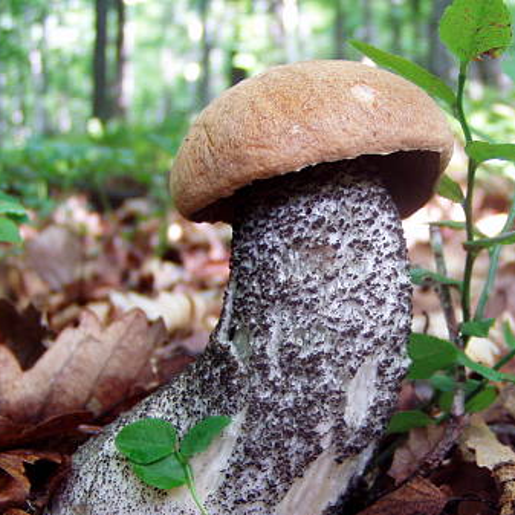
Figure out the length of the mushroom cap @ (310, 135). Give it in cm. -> 6.4
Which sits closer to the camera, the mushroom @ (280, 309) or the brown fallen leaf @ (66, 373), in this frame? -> mushroom
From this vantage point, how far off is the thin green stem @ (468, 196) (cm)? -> 23.8
